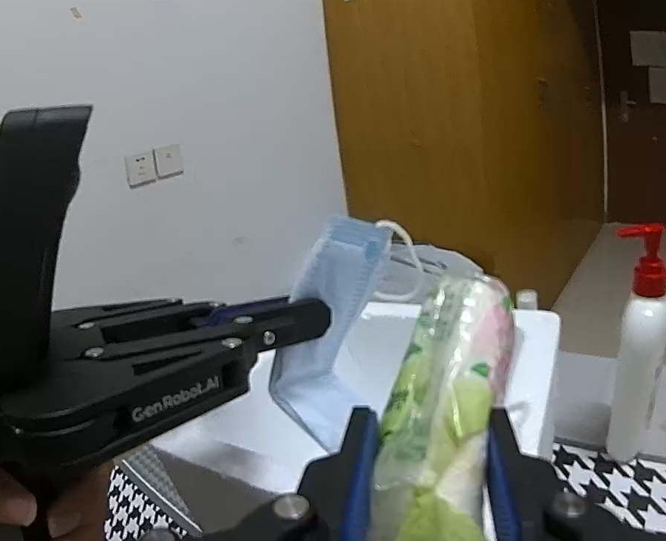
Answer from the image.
* **the spot at pixel (259, 133) depth (from camera) (millimetres):** 1397
* **depth to the spot at pixel (619, 140) (millimetres):** 3012
* **the spot at pixel (309, 268) camera depth (millimetres):** 213
* **camera depth of the spot at pixel (605, 327) (millimetres):** 1844
* **less depth (the spot at pixel (422, 469) vs the spot at pixel (568, 506)):** spot at pixel (568, 506)
